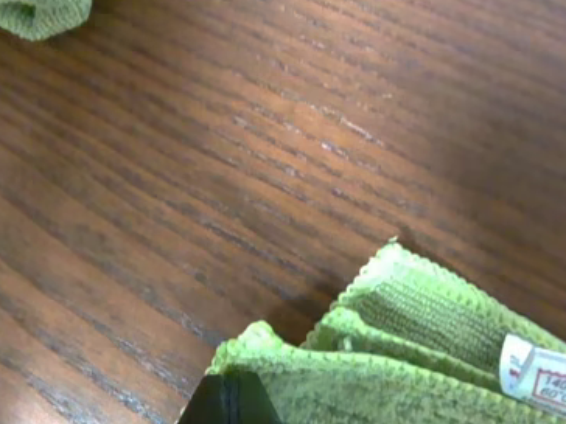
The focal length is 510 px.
Q1. Between the spot at <258, 384> and the spot at <457, 326>, what's the distance? I need it in centimetres. Number only.
A1. 5.3

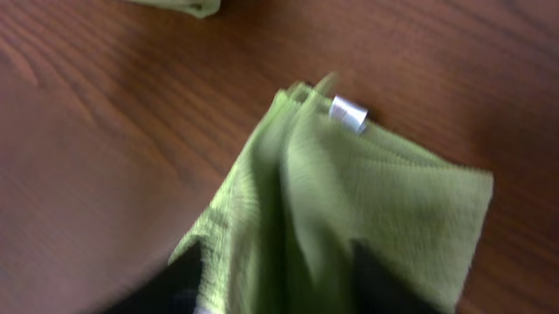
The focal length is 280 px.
Q2. Between the spot at <489, 90> and the spot at <458, 163>, what's the distance? I need it in centimetres. Number only.
A2. 5.7

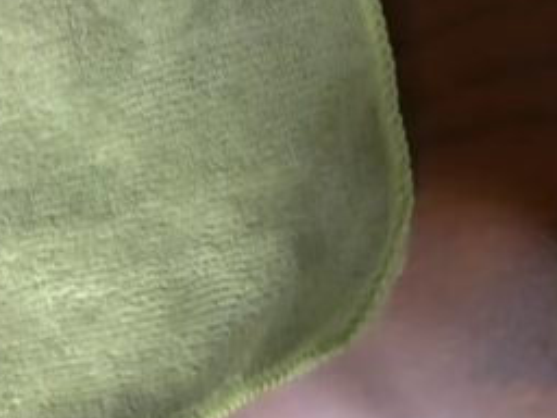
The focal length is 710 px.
Q3. Between the spot at <44, 25> and the spot at <431, 382>, what's the distance? I need it in centimetres. Number only.
A3. 11.9

